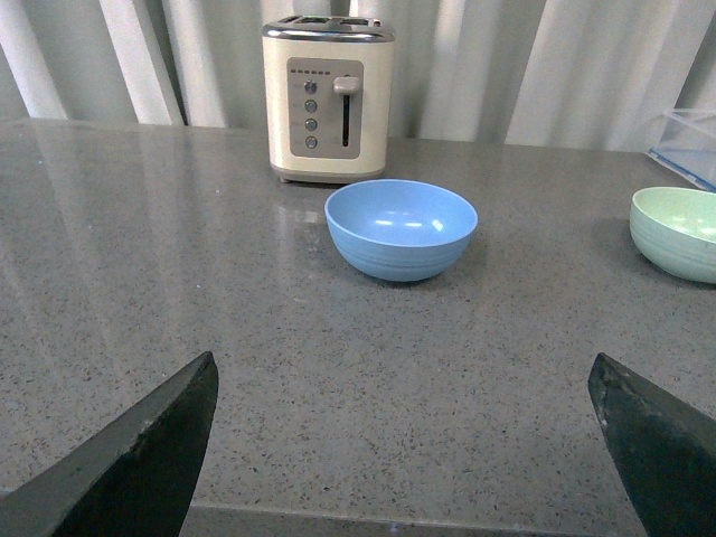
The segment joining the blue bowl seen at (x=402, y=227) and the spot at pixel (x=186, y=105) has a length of 532 mm.
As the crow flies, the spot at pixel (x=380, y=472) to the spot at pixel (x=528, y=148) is 690 mm.
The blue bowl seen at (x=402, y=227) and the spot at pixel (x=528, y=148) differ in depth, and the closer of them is the blue bowl seen at (x=402, y=227).
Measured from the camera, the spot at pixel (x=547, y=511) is 222 mm away.
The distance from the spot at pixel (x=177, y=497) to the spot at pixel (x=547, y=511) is 205 mm.
